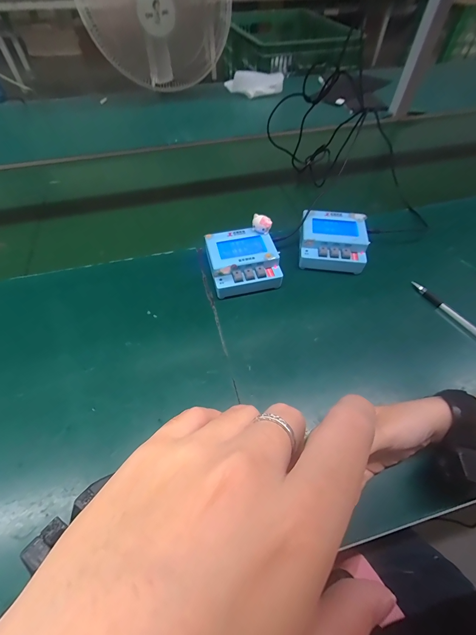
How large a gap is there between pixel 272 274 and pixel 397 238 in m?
0.253

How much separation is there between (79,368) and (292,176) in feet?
1.816

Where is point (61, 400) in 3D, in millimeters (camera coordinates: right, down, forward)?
(-215, 102, 341)

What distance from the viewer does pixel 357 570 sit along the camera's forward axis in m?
0.327

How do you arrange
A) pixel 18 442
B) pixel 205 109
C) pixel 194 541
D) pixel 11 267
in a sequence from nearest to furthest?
1. pixel 194 541
2. pixel 18 442
3. pixel 11 267
4. pixel 205 109

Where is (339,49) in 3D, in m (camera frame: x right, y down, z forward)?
(0.399, -1.058, 1.104)

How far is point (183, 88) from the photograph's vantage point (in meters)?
0.938

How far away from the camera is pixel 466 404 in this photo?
0.931ft

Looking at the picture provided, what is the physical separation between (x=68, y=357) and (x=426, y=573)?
526mm

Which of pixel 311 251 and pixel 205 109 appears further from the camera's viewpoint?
pixel 205 109

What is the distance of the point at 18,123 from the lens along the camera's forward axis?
0.947 m

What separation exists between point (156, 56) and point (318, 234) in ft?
2.923

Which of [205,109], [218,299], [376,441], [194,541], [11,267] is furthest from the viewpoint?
[205,109]

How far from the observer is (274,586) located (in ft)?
0.216

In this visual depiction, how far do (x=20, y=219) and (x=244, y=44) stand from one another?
1.234 m

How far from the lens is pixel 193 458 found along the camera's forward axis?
0.295 feet

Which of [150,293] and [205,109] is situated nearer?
[150,293]

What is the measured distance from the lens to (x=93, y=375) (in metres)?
0.357

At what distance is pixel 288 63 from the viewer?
114.8 centimetres

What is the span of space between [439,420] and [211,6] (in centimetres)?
108.4

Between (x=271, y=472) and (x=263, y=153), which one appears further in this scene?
(x=263, y=153)

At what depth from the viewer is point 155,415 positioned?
330 millimetres

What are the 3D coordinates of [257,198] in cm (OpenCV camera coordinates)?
(4.3, -26.6, 62.5)
